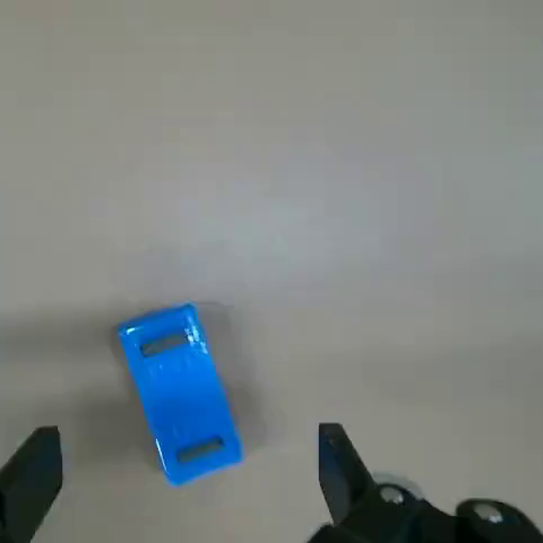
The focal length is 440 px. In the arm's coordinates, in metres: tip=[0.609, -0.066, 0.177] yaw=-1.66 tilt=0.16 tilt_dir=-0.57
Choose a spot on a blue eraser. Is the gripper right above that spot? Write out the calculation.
Blue eraser: pixel (164, 344)
Where the gripper would land: (190, 361)
Gap right in the image ≈ -0.017 m
Gap up in the image ≈ 0.012 m
Image right, in the arm's axes = (cos(yaw), sin(yaw)) = (cos(-1.66), sin(-1.66)) = (-0.089, -0.996)
Image up, in the arm's axes = (-sin(yaw), cos(yaw)) = (0.996, -0.089)
Move = gap right × image right + gap up × image up = -0.017 × (-0.089, -0.996) + 0.012 × (0.996, -0.089) = (0.013, 0.016) m
New position = tip + move = (0.609, -0.066) + (0.013, 0.016) = (0.622, -0.050) m
Length of the move = √(0.013² + 0.016²) = 0.021 m
Lined up (within 0.02 m)? 0.021 ≥ 0.02, so no
